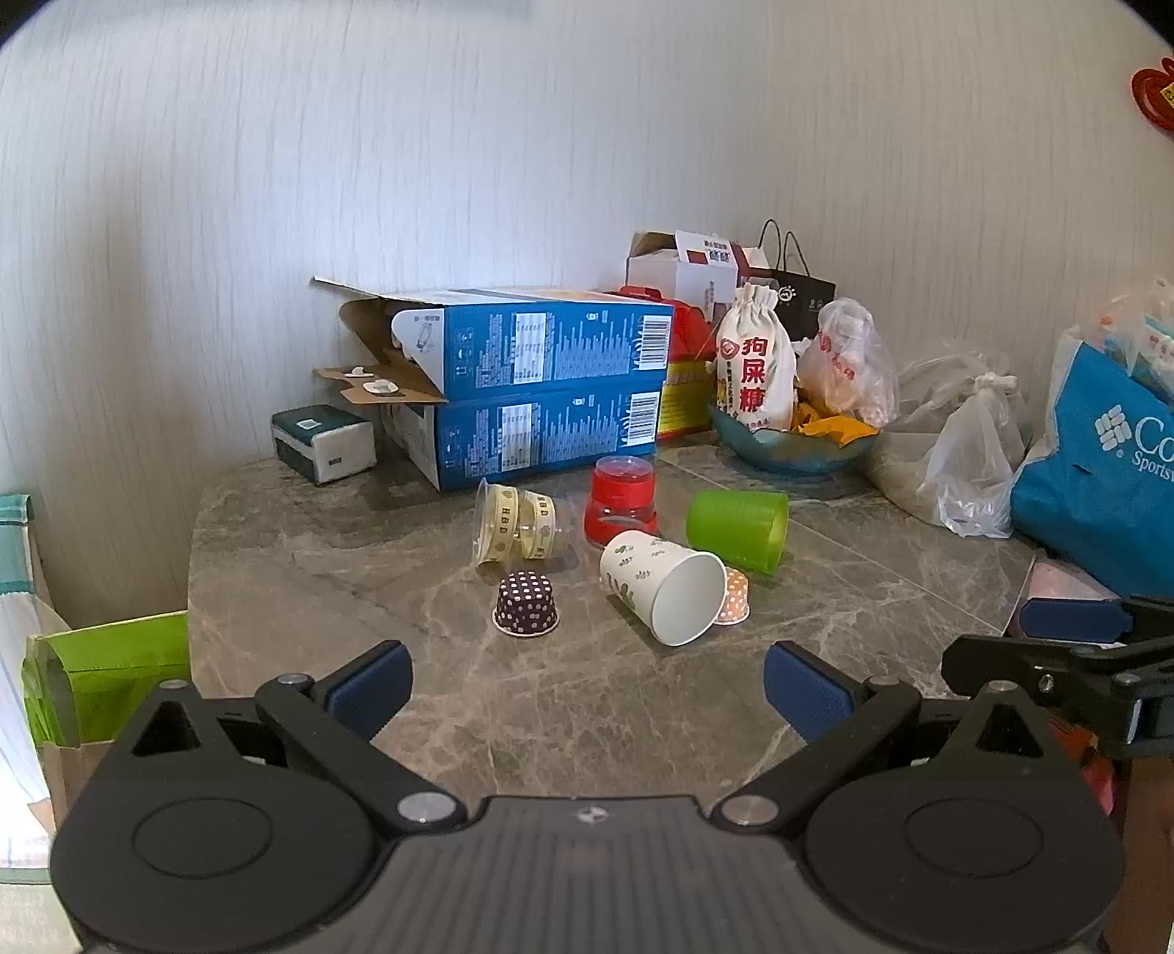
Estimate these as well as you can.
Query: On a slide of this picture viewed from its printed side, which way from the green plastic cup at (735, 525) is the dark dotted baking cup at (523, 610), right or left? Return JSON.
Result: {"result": "left"}
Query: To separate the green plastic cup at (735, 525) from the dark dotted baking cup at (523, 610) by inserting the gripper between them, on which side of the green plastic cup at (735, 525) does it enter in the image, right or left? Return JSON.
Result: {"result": "left"}
